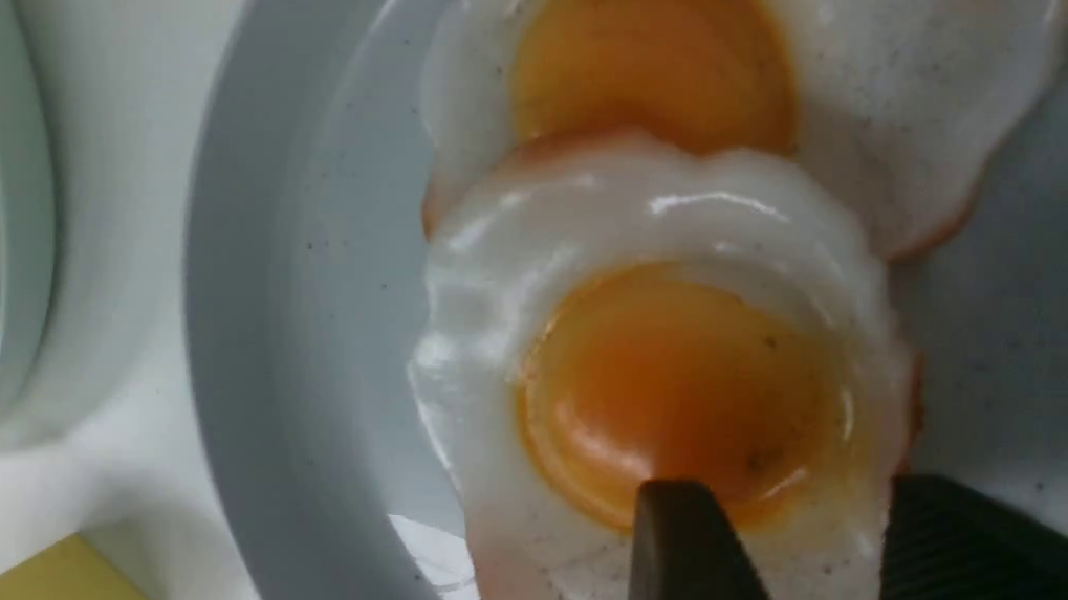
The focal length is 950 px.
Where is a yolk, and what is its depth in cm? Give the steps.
Position in the image: (674, 387)
Opposite edges: (537, 341), (807, 479)
Apparent span = √((807 − 537)² + (479 − 341)²) = 303 px
Physical span ≈ 3.9 cm
Depth = focal length × physical span / apparent span = 950 × 3.9 / 303 = 12.2 cm
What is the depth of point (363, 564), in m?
0.18
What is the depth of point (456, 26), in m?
0.14
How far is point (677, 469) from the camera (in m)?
0.12
